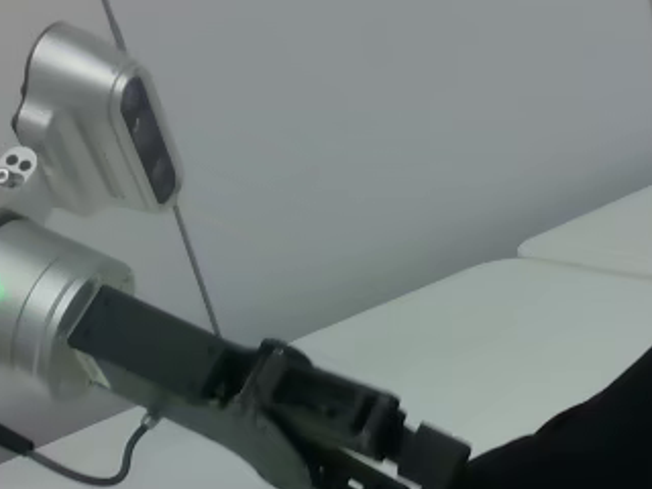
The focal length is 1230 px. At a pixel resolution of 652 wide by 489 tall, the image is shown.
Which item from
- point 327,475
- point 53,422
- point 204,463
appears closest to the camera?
point 327,475

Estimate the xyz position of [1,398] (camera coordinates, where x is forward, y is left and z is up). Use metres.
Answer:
(0.792, 0.209, -0.099)

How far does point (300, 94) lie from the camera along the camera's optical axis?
85.0 cm

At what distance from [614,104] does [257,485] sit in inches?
19.37

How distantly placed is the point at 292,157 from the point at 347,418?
0.449m

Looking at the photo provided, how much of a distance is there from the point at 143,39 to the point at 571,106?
32.8 cm

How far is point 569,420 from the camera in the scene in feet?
1.780

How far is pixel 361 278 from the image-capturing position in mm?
884

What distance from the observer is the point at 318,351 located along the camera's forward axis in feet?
2.528

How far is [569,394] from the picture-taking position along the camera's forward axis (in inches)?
23.09

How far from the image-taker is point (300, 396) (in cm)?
42.6

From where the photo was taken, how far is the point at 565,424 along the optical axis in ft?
1.774

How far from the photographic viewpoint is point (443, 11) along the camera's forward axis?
0.885 meters

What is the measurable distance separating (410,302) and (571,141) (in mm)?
211

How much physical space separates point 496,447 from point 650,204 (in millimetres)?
379

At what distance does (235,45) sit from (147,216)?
127mm

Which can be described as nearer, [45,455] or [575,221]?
[45,455]

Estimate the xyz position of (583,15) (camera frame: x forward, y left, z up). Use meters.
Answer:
(0.930, -0.190, 0.168)

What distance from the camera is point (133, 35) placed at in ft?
2.630

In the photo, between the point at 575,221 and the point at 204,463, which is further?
the point at 575,221

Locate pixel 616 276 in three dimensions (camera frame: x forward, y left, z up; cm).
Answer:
(74.2, -17.4, -1.9)

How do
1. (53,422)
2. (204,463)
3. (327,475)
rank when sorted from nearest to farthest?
1. (327,475)
2. (204,463)
3. (53,422)

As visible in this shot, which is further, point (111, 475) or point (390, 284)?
point (390, 284)
